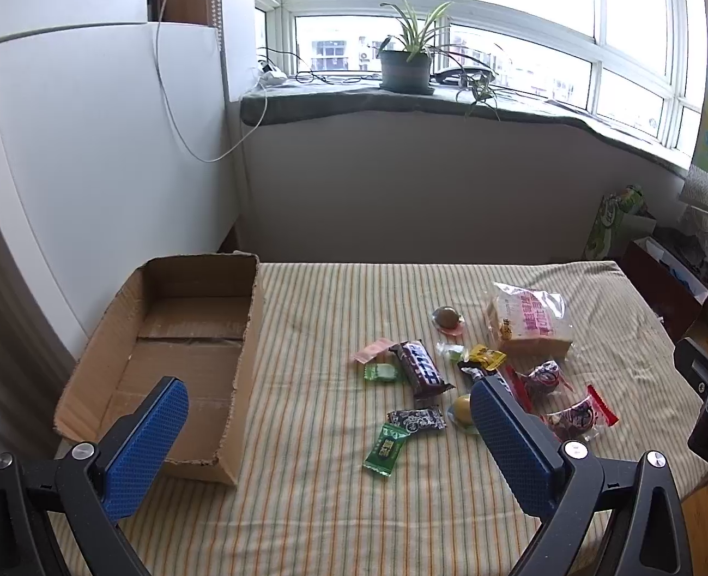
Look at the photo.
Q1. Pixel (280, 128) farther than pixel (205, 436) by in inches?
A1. 18.4 inches.

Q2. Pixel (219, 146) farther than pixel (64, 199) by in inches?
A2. 17.2 inches.

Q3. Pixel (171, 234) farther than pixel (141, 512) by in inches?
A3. 13.0 inches.

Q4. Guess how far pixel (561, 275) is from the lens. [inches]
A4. 18.3 inches.

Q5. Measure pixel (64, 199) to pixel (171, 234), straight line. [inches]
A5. 10.5 inches.

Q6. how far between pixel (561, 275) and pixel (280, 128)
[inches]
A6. 26.6 inches.

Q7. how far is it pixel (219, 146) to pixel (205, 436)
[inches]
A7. 26.0 inches.

